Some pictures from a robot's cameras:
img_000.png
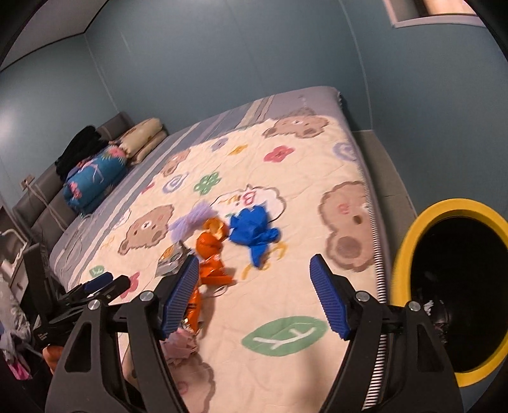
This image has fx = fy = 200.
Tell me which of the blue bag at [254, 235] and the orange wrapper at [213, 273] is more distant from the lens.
The blue bag.
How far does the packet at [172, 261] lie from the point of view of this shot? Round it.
34 centimetres.
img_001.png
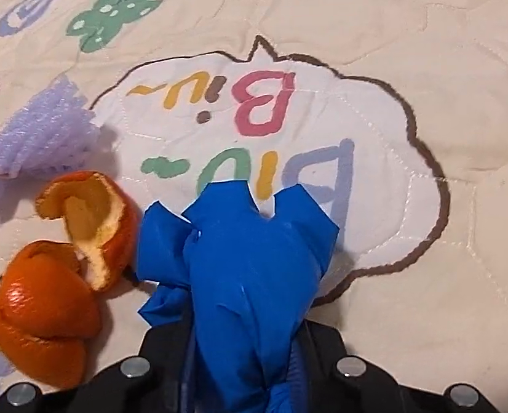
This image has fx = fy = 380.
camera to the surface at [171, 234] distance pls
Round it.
12 centimetres.
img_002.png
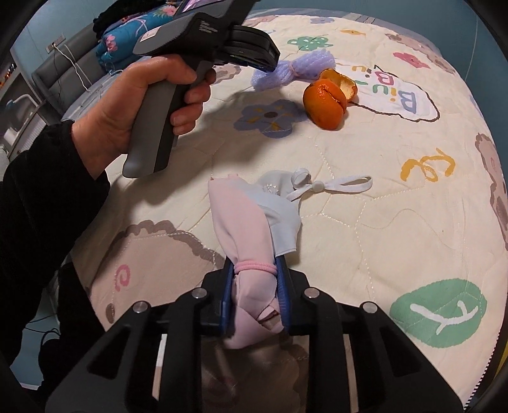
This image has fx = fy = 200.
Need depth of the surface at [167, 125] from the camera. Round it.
14 centimetres.
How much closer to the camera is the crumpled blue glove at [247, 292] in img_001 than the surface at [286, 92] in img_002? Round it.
13 centimetres.
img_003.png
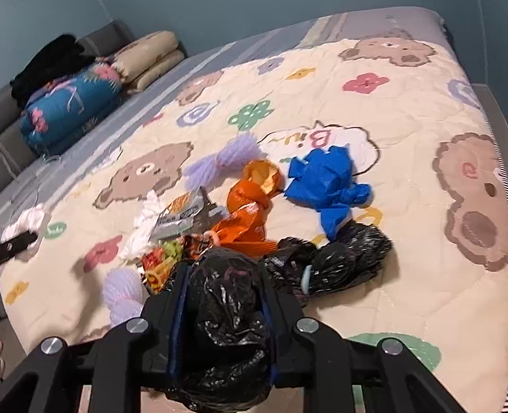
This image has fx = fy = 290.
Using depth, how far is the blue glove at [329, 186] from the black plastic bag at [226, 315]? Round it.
21 centimetres.
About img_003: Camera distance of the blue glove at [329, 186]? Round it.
28 centimetres.
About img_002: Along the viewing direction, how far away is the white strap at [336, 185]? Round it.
14 centimetres.
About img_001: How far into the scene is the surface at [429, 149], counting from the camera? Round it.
14 centimetres.
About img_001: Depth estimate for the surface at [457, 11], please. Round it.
18 centimetres.
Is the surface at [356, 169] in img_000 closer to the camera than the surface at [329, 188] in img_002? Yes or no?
No.
